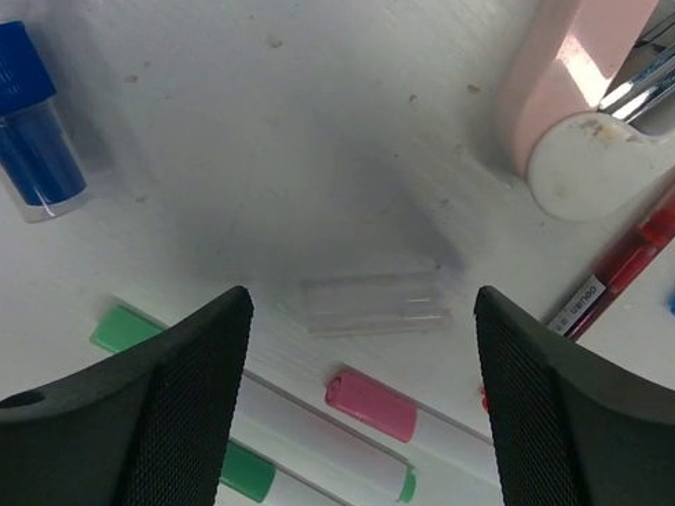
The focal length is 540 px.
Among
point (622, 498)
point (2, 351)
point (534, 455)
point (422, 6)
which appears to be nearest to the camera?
point (622, 498)

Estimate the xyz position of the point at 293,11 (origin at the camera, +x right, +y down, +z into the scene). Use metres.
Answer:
(-0.010, -0.057, 0.125)

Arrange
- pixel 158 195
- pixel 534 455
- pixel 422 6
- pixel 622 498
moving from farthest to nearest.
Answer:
pixel 158 195 → pixel 422 6 → pixel 534 455 → pixel 622 498

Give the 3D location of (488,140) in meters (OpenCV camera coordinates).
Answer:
(0.040, -0.030, 0.139)

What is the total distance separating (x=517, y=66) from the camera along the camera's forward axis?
12.1cm

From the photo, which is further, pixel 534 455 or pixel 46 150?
pixel 46 150

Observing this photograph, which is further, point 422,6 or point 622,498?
point 422,6

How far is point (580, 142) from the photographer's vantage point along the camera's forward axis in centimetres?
11.2

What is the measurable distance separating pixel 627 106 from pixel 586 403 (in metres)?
0.073

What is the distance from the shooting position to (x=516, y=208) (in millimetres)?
148

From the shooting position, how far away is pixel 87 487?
0.070 metres

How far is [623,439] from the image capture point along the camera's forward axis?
0.059 meters

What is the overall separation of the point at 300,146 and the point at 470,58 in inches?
1.91

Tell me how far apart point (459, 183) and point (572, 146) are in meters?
0.037

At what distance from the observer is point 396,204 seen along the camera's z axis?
148mm

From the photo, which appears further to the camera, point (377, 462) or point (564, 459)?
point (377, 462)

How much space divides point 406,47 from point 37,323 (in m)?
0.135

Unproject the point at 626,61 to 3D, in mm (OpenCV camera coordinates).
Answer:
(65, -43, 114)

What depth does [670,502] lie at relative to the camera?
5.0 cm

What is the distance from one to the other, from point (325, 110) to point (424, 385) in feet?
0.318

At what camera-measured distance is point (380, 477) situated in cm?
18.9

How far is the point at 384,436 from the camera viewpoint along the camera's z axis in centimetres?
18.9

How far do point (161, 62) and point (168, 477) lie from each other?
9.3 centimetres
